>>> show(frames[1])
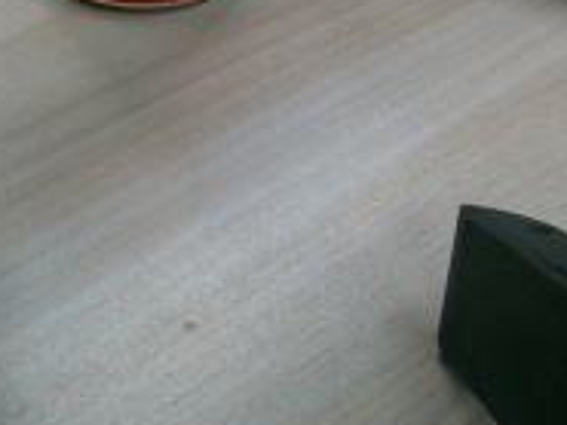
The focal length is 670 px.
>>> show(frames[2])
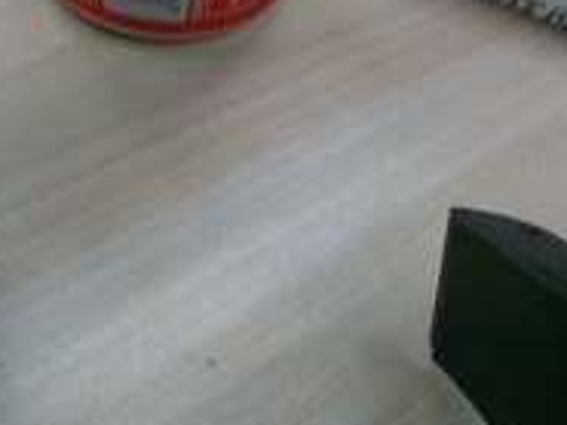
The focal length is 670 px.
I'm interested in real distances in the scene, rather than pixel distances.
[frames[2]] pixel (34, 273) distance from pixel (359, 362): 2 inches.
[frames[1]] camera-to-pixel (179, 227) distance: 4 inches.
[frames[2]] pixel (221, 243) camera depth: 5 inches.
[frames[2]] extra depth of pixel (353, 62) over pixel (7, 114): 1 inch.
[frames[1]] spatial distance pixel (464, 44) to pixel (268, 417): 3 inches.
